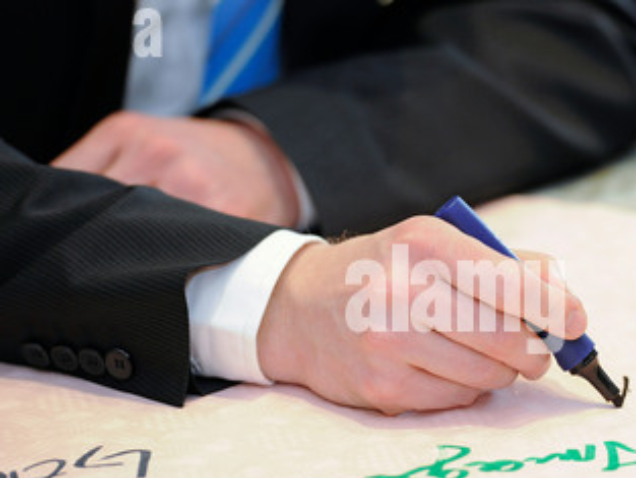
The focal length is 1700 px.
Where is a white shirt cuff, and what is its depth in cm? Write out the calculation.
Position in the image: (236, 308)
Endpoints: (204, 375), (277, 230)
Span in the image = sqrt((277 - 204)^2 + (375 - 230)^2) = 162 px
Actual span ≈ 6.5 cm
Depth = focal length * actual span / span in the image = 1700 * 6.5 / 162 = 68.2 cm
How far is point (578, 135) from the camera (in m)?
0.979
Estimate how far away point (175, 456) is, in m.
0.616
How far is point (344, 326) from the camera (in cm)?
65.8
